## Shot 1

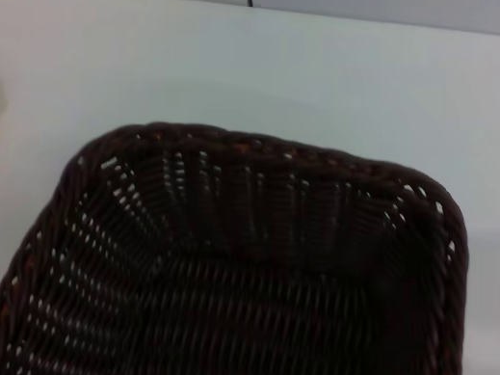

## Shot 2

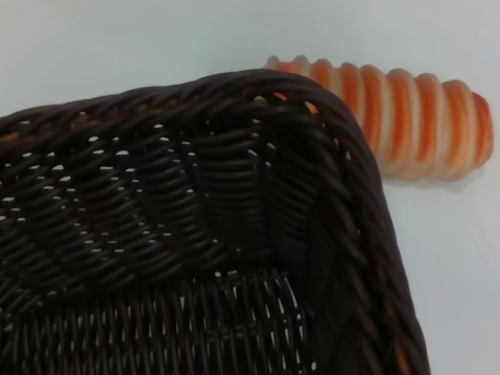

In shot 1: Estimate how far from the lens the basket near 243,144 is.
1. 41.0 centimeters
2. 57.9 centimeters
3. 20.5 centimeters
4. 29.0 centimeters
4

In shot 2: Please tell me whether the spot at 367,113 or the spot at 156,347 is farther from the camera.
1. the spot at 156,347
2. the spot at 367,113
2

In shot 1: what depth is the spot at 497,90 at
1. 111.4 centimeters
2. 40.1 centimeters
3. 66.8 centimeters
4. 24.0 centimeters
2

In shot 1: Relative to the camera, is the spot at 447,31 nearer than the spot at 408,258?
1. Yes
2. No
2

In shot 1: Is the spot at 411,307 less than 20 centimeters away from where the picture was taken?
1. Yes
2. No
2

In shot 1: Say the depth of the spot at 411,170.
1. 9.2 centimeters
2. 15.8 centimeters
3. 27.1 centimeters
3

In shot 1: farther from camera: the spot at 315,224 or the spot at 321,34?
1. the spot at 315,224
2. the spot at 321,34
2

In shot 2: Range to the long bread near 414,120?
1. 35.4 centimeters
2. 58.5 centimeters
1

